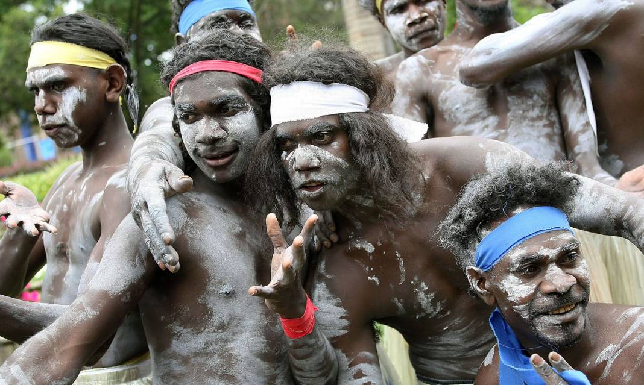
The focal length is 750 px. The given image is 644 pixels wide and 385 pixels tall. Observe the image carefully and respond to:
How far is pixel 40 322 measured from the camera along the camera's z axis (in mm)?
2787

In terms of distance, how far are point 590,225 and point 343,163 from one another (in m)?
0.90

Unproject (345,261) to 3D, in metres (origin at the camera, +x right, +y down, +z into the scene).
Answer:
(0.09, 0.27, 2.96)

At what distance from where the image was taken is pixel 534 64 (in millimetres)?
3434

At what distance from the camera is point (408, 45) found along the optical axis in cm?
418

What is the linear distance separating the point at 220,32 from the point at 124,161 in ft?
2.58

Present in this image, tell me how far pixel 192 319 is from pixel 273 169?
64 cm

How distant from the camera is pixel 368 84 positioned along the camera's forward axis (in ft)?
9.74

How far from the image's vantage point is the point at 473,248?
253 centimetres

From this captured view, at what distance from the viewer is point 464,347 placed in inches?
119

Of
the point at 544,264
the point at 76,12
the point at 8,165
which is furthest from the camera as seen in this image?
the point at 8,165

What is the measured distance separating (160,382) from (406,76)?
6.29 feet

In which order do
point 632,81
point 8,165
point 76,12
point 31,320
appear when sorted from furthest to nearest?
point 8,165
point 76,12
point 632,81
point 31,320

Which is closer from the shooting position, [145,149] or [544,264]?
[544,264]

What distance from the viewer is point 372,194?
2877 millimetres

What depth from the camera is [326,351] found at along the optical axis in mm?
2797

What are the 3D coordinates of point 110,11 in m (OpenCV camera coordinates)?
(-3.09, -2.65, 10.92)

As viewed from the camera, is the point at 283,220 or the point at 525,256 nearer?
the point at 525,256

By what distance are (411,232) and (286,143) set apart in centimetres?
59

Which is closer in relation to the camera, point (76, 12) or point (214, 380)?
point (214, 380)

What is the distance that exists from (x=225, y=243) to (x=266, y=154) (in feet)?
1.29

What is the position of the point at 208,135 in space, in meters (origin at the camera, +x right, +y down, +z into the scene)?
(-0.43, -0.22, 2.85)

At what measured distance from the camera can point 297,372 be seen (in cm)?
282
